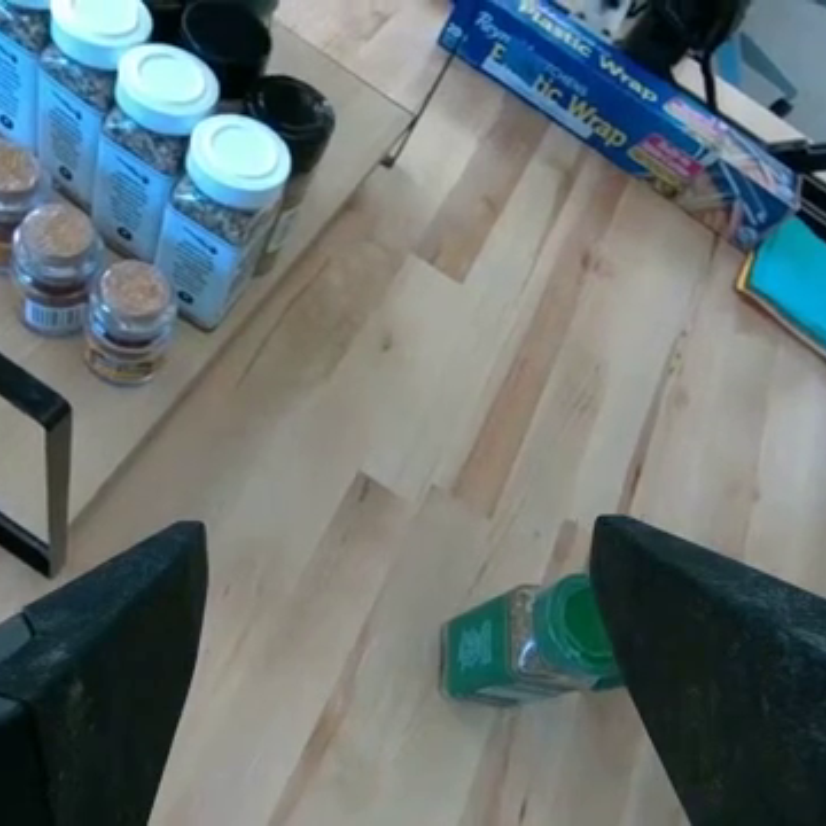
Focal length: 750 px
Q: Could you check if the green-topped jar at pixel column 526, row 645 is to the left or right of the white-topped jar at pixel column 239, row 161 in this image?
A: right
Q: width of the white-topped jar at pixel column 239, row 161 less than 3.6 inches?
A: yes
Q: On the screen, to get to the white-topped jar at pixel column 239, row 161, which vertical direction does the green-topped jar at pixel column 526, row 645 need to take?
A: up
